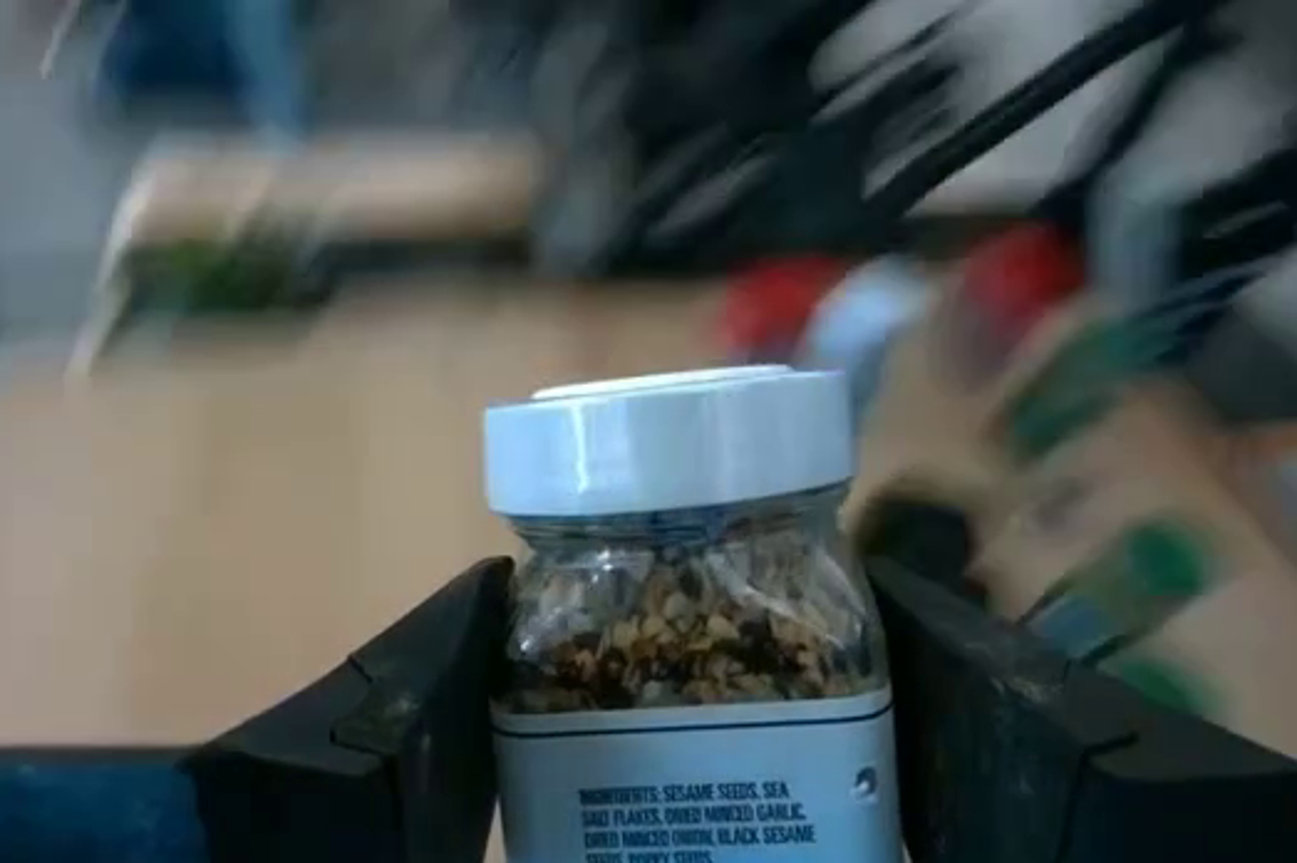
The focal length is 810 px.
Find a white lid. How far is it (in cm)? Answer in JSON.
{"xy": [715, 435], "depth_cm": 8.2}
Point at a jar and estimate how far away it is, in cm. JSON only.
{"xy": [693, 710], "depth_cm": 8.2}
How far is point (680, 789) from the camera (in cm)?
8.2
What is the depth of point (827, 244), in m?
0.426
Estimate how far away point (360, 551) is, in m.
0.325
